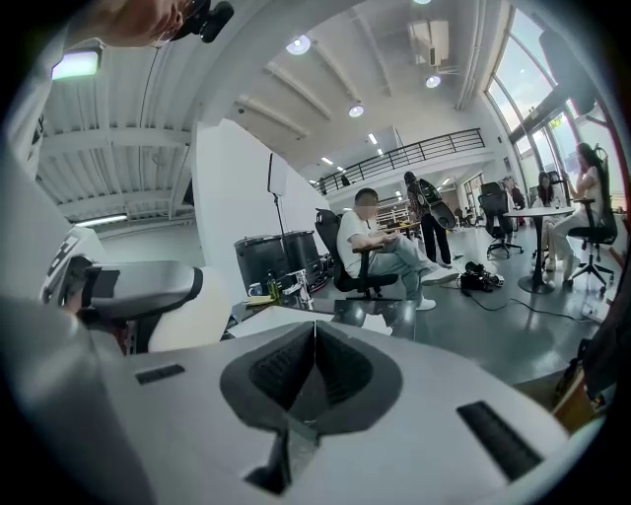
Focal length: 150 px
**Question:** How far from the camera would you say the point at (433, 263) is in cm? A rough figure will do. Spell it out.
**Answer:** ninety-four centimetres

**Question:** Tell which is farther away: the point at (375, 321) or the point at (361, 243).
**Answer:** the point at (361, 243)

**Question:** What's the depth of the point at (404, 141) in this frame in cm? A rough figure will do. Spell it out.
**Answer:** four hundred sixty-seven centimetres

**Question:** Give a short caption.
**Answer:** People sitting in a bright, high-ceilinged workspace

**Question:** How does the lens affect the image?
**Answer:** Fisheye distortion with dark corners

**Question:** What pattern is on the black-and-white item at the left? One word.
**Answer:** Checkered

